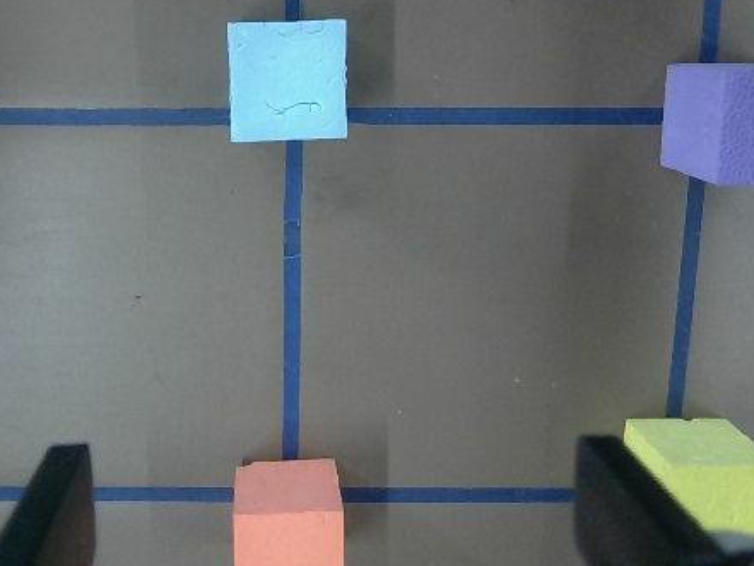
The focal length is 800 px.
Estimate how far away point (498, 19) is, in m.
0.450
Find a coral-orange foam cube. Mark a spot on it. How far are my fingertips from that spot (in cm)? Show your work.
Where the fingertips would meet: pixel (328, 457), depth ≈ 16.0 cm
Coral-orange foam cube: pixel (288, 517), depth ≈ 43.1 cm
Ahead = object depth - fingertip depth = 43.1 - 16.0 = 27.1 cm
Right of the fingertips ≈ -0.2 cm
Down from the fingertips ≈ 13.0 cm
Straight-line distance = √(ahead² + right² + down²) = √(27.1² + (-0.2)² + 13.0²) = 30.1 cm
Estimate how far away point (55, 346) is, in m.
0.482
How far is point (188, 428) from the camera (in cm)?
49.0
